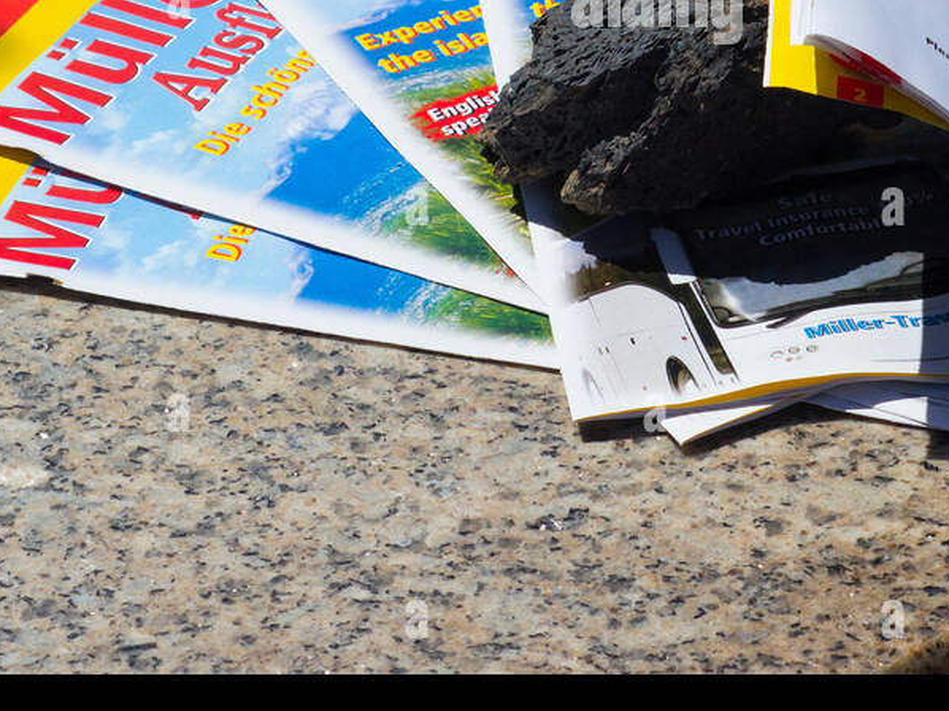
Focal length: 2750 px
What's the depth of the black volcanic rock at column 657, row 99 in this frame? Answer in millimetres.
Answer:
about 825 millimetres
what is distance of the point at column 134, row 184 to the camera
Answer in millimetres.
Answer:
about 862 millimetres
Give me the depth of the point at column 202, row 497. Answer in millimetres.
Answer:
about 789 millimetres
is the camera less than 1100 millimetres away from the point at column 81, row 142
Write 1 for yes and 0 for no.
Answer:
1
